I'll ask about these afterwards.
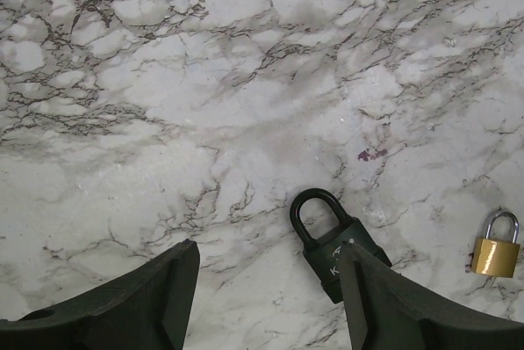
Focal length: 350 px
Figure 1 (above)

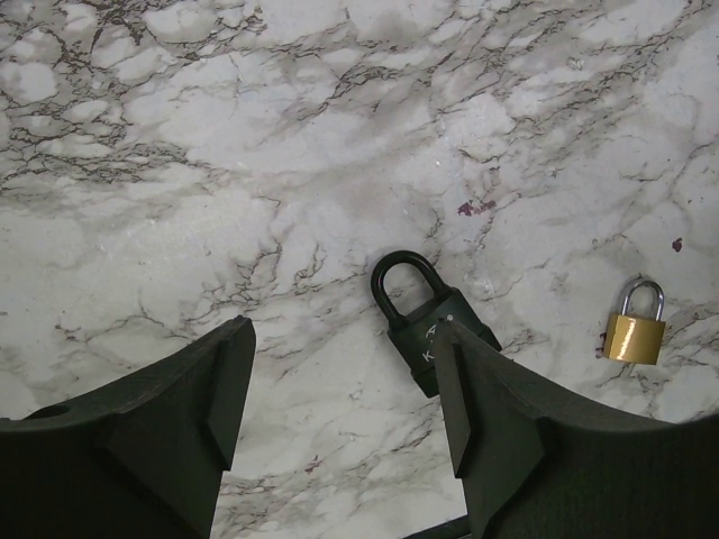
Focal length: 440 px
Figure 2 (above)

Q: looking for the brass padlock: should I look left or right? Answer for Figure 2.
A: Right
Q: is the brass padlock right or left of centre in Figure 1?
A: Right
